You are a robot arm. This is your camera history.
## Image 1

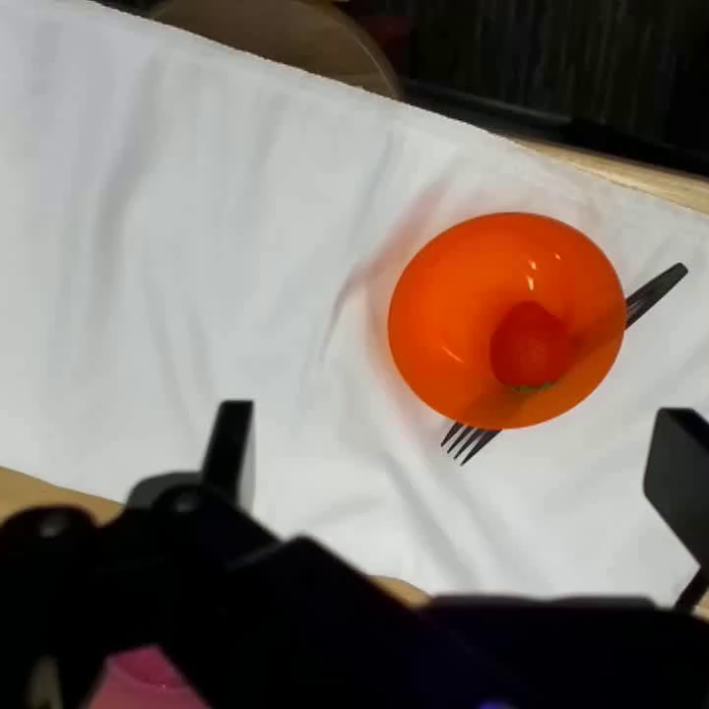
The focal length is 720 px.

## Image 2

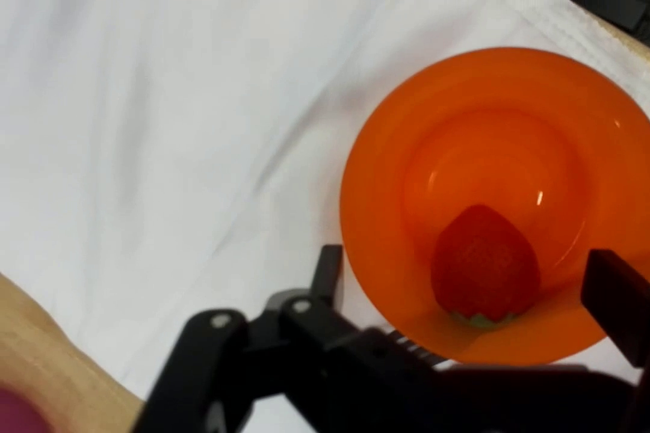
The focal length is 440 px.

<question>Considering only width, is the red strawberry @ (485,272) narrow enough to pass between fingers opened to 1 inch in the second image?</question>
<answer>nope</answer>
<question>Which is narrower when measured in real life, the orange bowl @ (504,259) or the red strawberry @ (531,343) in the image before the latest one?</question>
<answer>red strawberry</answer>
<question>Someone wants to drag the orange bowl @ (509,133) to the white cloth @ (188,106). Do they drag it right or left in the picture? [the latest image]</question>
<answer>left</answer>
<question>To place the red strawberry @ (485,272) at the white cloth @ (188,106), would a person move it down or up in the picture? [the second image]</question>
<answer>up</answer>
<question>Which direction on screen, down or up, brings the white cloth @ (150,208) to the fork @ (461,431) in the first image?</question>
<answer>down</answer>
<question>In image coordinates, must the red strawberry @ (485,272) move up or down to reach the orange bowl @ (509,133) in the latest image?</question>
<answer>up</answer>
